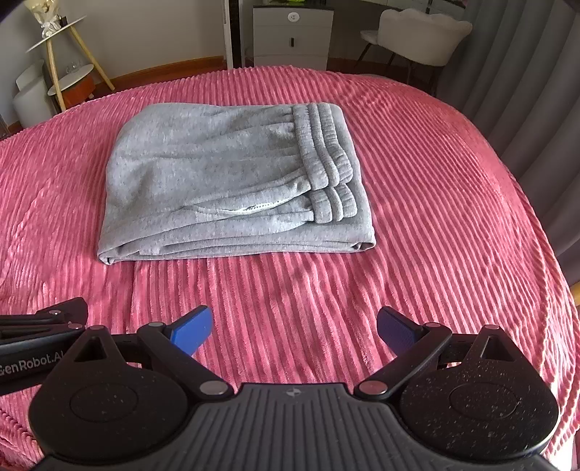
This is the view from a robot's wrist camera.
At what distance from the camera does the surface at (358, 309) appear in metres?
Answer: 0.272
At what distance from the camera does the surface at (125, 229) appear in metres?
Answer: 0.253
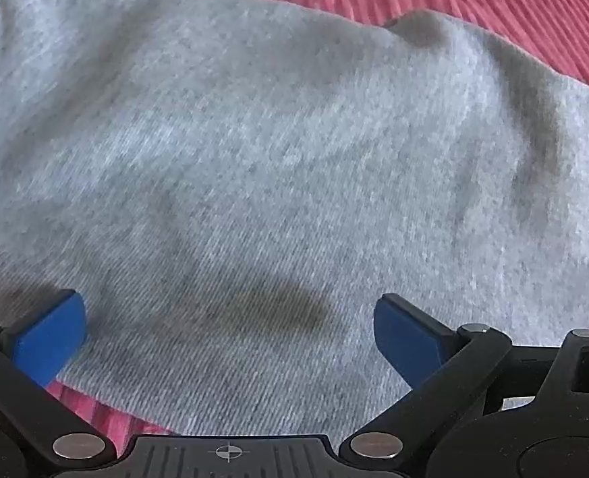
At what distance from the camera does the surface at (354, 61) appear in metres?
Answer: 0.233
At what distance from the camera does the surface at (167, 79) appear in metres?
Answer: 0.214
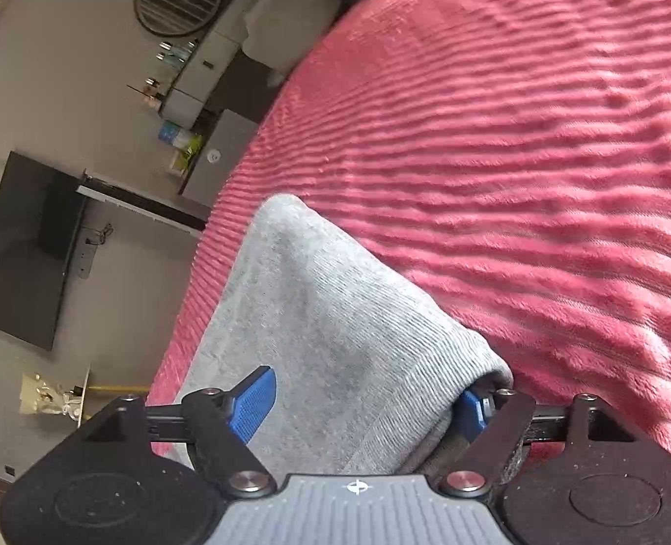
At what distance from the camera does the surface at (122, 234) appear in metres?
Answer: 1.720
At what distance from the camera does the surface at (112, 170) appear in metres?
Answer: 1.530
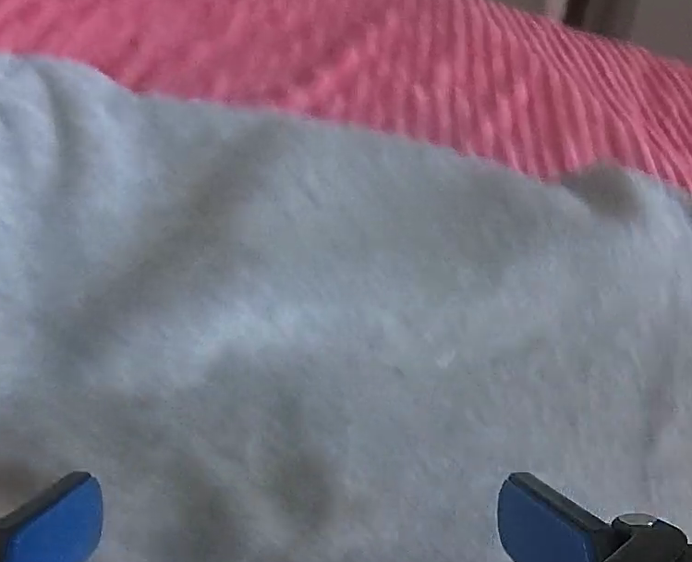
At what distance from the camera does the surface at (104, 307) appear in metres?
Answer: 0.222
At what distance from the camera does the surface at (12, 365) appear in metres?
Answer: 0.194
